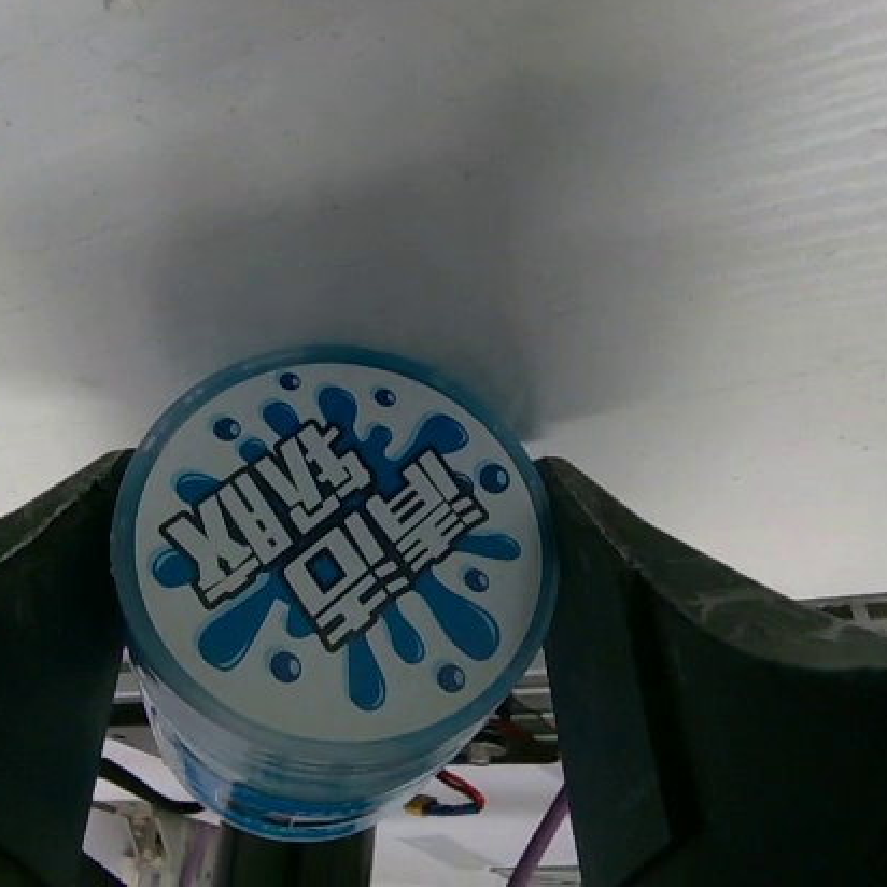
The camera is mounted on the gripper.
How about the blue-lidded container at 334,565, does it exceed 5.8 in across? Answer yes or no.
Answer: No
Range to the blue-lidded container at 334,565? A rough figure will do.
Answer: 5 in
